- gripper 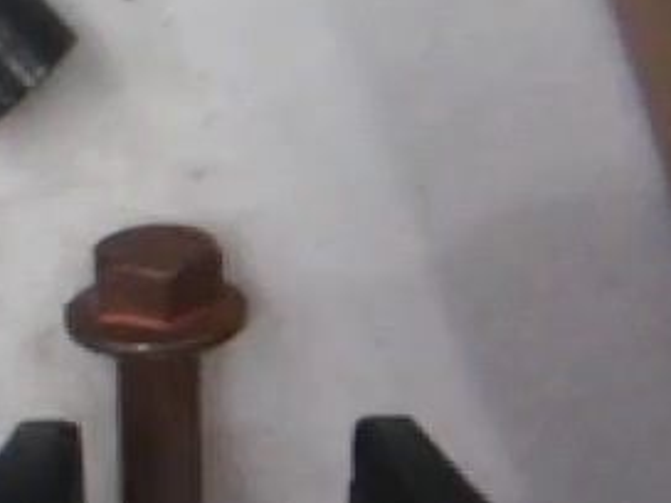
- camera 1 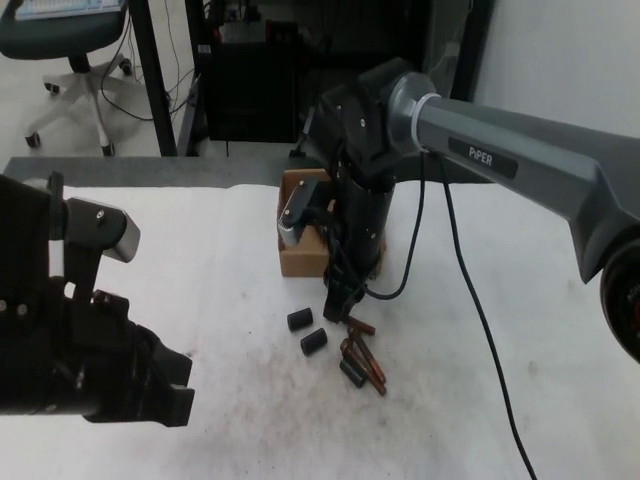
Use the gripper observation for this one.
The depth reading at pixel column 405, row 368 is 6 in.
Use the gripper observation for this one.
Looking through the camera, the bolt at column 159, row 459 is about 6 in away.
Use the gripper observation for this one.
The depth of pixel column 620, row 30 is 6 in.
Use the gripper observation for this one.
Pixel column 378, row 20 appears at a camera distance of 6 in.
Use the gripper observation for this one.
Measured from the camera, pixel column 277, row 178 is 6 in away.
